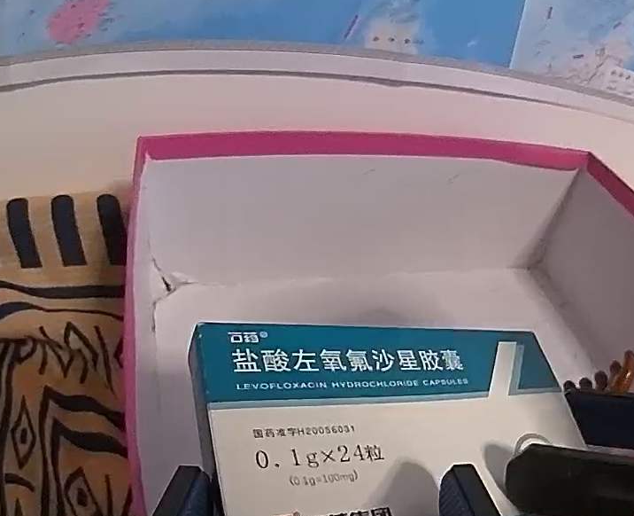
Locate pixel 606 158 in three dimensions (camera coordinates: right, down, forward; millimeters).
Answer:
(236, -89, 399)

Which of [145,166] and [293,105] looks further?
[293,105]

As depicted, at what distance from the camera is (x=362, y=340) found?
14.6 cm

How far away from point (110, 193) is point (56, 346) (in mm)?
97

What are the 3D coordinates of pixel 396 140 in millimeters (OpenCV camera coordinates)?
(44, -67, 303)

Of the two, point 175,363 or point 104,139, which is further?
point 104,139

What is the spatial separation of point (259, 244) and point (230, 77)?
103 mm

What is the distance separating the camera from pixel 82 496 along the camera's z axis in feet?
0.707

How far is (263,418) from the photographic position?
120mm

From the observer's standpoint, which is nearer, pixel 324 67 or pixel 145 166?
pixel 145 166

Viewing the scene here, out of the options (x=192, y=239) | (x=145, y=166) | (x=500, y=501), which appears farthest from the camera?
(x=192, y=239)

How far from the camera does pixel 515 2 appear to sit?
0.314 metres

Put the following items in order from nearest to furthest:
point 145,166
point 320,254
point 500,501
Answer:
point 500,501
point 145,166
point 320,254

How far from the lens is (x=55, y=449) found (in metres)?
0.234

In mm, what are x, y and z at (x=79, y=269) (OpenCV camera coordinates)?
(-142, 4, 306)

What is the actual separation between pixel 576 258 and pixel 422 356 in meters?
0.259

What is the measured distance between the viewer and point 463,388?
146 millimetres

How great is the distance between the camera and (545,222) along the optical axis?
37.0 cm

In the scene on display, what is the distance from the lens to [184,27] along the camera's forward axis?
288mm

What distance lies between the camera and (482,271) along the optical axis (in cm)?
38.4

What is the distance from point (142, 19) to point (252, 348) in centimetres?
23.3

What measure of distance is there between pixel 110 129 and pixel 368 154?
0.512 ft

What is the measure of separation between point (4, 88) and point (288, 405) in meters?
0.275
